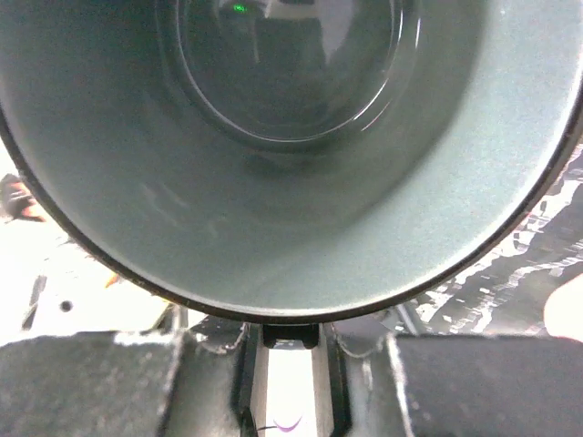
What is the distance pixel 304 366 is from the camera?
572 mm

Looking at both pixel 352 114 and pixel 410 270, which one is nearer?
pixel 410 270

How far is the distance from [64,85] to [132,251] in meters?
0.034

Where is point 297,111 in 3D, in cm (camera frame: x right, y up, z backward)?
(0.1, 4.2, -13.4)

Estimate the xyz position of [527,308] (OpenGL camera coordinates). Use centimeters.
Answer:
(23.4, -8.6, -35.5)

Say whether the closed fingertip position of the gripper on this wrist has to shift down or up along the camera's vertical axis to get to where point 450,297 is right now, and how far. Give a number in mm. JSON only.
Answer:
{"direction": "down", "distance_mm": 70}

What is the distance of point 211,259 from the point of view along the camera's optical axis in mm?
86

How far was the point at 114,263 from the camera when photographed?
0.224 feet

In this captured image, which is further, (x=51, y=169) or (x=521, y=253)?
(x=521, y=253)

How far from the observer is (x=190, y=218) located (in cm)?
9.4

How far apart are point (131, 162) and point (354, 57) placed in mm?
83

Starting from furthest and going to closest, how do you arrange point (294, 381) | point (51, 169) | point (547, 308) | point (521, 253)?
1. point (294, 381)
2. point (521, 253)
3. point (547, 308)
4. point (51, 169)

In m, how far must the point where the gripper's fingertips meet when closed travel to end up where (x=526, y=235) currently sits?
0.340

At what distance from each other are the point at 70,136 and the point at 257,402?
6.3 cm

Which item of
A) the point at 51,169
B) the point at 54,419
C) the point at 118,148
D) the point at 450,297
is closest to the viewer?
the point at 54,419

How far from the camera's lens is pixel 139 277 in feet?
0.231

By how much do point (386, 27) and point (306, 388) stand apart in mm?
540

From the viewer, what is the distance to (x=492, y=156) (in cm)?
7.7

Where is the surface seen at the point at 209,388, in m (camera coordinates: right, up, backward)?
(-0.011, -0.022, -0.046)

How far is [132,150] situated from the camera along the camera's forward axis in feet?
0.287

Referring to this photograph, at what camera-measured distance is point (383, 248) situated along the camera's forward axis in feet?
0.276

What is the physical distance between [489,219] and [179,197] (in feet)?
0.244

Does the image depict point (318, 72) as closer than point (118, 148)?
No

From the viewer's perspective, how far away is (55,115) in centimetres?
6.5

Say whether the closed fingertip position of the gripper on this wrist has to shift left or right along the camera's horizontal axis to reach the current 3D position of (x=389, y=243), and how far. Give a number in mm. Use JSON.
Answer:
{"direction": "right", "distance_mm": 24}

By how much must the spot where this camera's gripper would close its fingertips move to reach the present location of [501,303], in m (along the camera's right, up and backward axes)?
(0.221, -0.067, -0.227)
